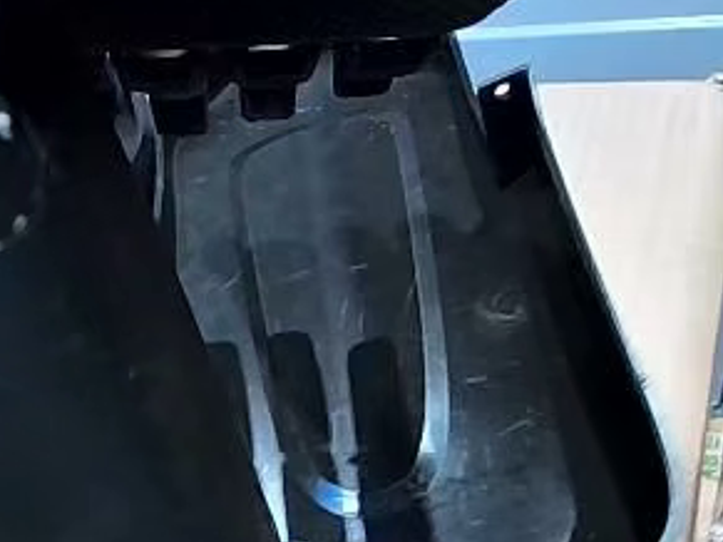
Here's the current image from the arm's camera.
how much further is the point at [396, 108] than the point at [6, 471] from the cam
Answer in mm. Approx. 169 mm.
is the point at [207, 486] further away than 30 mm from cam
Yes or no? Yes.
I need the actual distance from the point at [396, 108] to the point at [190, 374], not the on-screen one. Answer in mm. Approx. 170 mm.
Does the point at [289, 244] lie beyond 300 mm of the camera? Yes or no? No.
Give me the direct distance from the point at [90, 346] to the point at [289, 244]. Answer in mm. Approx. 153 mm.
